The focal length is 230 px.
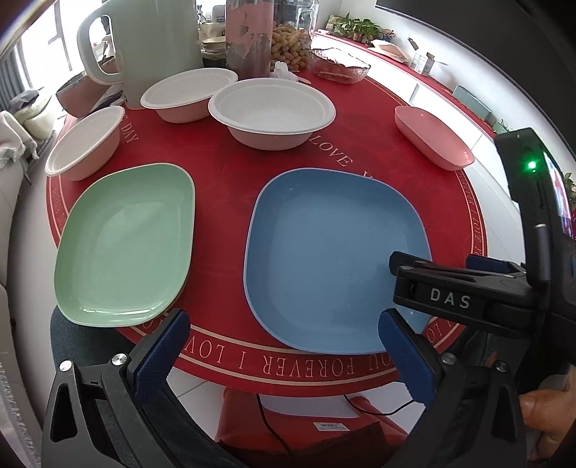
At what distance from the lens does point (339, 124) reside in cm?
30.5

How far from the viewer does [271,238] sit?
19.6 centimetres

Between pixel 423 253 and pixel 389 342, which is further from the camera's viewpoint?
pixel 423 253

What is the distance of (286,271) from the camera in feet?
0.60

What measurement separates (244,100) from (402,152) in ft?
0.79

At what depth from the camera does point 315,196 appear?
0.729 feet

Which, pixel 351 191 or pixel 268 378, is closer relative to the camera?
pixel 268 378

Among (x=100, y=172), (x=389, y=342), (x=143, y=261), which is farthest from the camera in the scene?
(x=100, y=172)

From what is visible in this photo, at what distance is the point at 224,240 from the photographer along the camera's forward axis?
193 mm

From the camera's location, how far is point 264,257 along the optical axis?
0.609 ft

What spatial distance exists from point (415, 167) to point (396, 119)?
96 mm

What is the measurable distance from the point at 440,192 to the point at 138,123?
475mm

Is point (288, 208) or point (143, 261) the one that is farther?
point (288, 208)

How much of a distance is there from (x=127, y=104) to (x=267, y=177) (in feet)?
1.14

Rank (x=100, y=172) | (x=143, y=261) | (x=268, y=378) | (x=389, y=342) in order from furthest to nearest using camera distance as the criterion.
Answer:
1. (x=100, y=172)
2. (x=143, y=261)
3. (x=268, y=378)
4. (x=389, y=342)

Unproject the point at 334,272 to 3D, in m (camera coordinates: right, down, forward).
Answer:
(0.040, 0.033, 0.189)

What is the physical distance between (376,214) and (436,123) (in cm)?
31.2

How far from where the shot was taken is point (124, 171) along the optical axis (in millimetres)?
182

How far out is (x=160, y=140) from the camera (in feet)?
0.82

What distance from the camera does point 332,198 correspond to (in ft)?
0.73

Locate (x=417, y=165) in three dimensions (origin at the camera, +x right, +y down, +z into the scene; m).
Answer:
(0.194, -0.106, 0.288)

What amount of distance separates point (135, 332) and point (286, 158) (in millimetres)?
236

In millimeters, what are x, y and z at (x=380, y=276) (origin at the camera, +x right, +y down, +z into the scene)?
(86, 38, 193)
